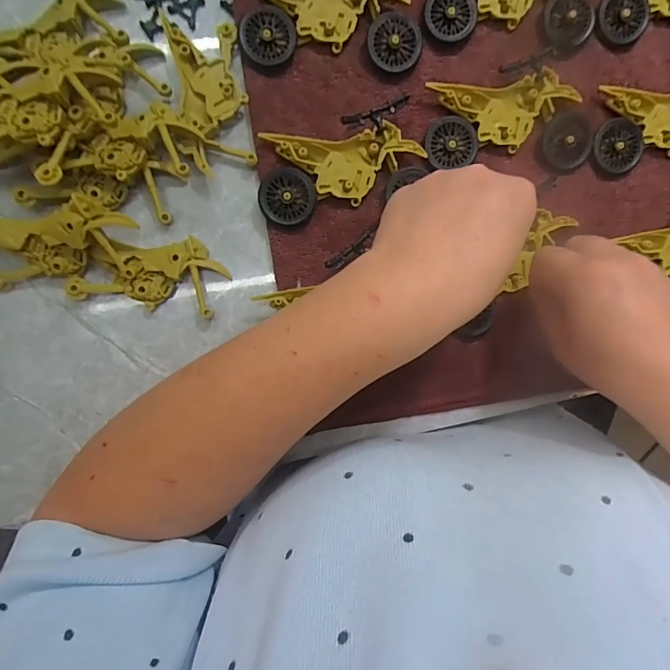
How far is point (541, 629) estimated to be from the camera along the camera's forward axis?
15.5 cm

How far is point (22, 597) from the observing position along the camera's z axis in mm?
174

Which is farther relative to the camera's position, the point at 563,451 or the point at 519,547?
the point at 563,451

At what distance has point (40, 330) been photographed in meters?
0.269

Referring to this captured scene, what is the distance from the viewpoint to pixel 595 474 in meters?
0.212

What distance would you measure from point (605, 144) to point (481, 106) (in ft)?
0.319

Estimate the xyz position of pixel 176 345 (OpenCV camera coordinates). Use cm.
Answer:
(-10.8, 0.7, 27.9)

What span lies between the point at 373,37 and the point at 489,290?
0.202 m

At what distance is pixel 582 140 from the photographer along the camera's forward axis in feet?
0.983

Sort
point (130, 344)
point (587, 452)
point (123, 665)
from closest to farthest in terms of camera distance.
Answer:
point (123, 665) < point (587, 452) < point (130, 344)

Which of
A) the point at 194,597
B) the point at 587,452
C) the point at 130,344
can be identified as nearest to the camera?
the point at 194,597

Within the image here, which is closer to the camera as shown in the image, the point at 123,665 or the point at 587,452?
the point at 123,665

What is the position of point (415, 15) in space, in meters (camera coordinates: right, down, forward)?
(0.054, -0.215, 0.288)

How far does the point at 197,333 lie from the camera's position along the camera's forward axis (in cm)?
28.0

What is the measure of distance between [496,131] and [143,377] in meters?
0.296

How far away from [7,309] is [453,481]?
0.978ft

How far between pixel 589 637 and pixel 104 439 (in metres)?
0.225

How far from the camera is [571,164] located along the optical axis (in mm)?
302

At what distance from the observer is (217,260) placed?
0.916 ft

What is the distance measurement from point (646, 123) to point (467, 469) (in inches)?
11.22

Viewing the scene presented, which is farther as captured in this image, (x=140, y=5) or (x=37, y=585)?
(x=140, y=5)

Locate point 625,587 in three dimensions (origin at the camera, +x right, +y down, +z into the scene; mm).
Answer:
(115, 100, 163)

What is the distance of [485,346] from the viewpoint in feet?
0.984
